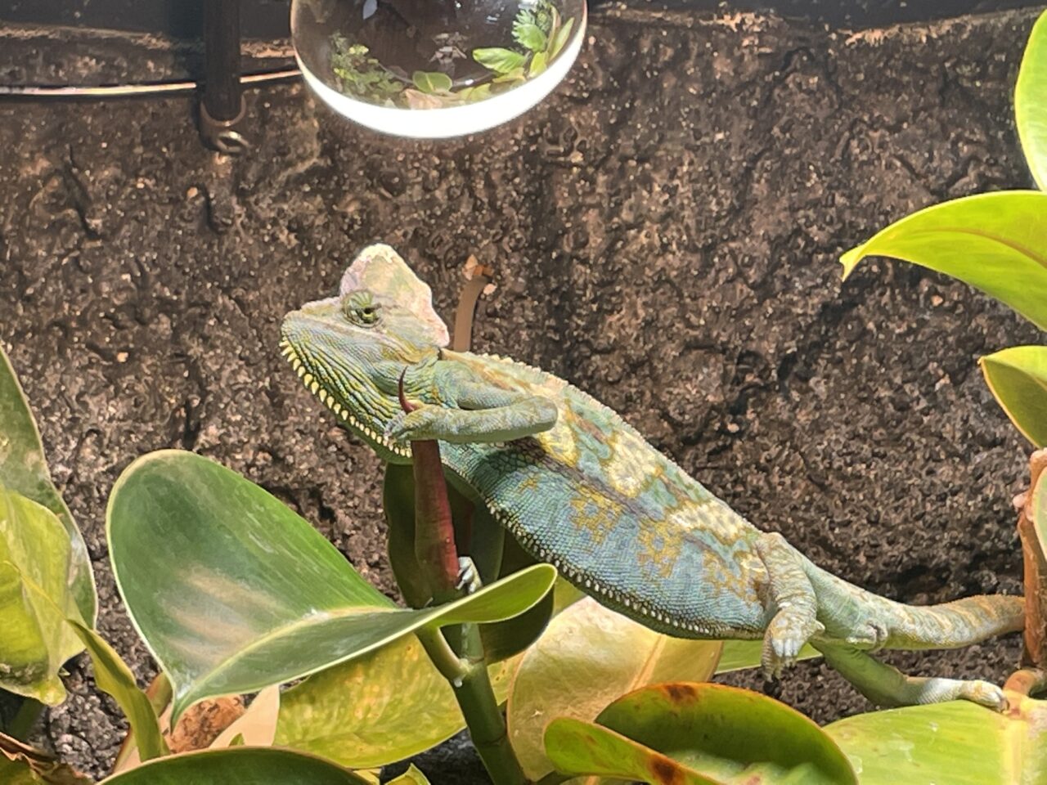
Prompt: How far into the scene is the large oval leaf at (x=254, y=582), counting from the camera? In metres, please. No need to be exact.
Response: 0.47 m

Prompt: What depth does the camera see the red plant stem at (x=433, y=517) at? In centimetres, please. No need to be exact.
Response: 47 cm

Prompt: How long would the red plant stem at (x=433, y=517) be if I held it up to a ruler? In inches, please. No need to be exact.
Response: 3 in

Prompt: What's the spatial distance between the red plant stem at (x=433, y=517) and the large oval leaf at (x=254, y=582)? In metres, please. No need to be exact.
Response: 0.06 m

